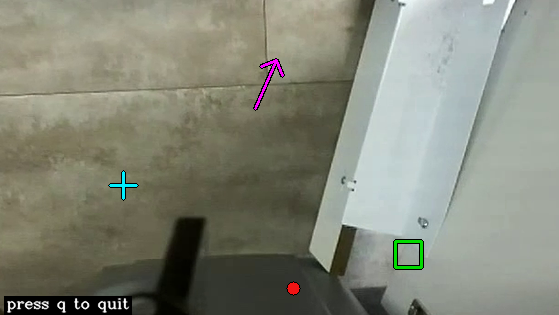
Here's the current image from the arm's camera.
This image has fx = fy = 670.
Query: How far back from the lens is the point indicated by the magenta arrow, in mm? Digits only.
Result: 836
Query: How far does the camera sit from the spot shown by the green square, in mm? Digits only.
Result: 758
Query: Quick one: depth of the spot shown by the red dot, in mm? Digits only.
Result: 706
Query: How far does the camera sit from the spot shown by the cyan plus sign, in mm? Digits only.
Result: 844
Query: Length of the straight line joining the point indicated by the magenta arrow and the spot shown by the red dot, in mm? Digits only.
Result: 290
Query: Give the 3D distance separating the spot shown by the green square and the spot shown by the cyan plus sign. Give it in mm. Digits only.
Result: 361
